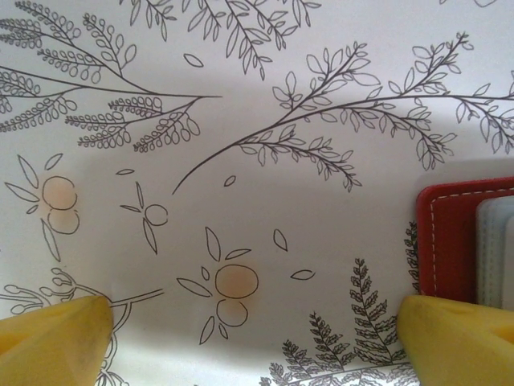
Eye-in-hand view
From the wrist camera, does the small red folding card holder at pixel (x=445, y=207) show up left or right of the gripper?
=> Looks like right.
